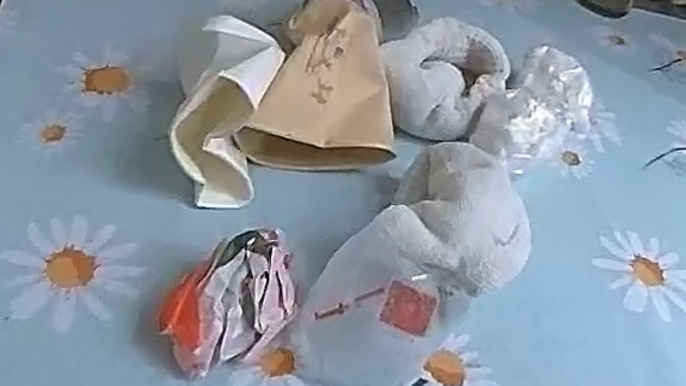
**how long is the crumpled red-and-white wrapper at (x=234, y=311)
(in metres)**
I'd guess 0.063 metres.

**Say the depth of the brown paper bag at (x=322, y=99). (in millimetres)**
About 365 millimetres from the camera.

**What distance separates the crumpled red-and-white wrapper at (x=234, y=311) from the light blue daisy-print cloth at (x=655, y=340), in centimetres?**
Roughly 22.3 centimetres.

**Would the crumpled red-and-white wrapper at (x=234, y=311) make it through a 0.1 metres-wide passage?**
yes

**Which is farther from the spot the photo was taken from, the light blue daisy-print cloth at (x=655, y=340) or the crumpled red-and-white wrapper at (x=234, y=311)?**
The light blue daisy-print cloth, by depth.

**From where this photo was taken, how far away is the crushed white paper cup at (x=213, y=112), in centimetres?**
About 31.8 centimetres.

